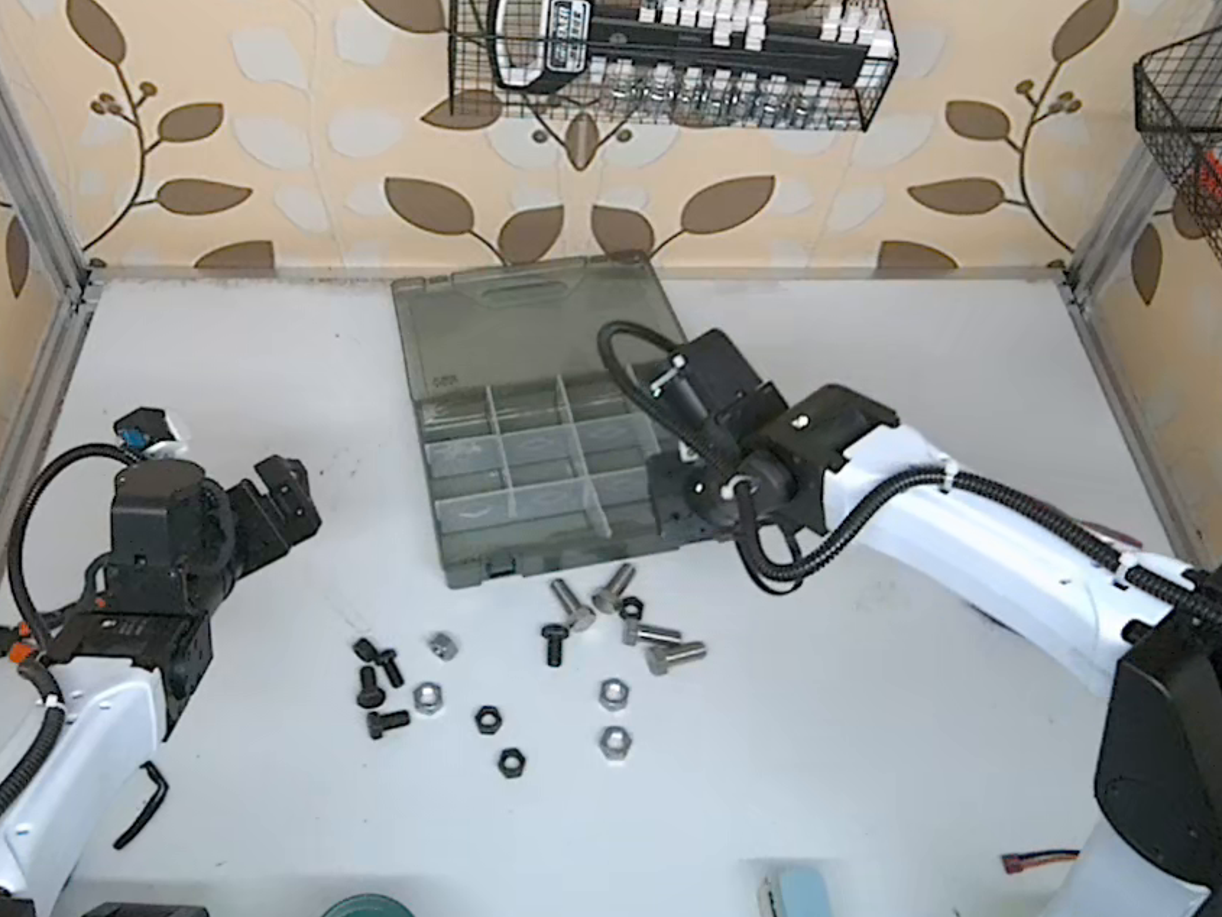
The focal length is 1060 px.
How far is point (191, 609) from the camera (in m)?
0.67
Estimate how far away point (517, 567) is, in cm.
96.6
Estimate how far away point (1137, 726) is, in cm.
46.4
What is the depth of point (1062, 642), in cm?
50.4
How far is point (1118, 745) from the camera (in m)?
0.48
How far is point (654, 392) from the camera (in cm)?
71.0
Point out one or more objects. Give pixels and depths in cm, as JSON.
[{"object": "socket set rail", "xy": [667, 55], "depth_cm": 85.8}]
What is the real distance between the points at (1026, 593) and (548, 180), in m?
0.75
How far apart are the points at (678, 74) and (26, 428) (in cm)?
78.1
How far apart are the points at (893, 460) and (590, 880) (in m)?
0.44
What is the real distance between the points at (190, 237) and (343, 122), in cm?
25.9
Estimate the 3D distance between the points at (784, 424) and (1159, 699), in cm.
24.5
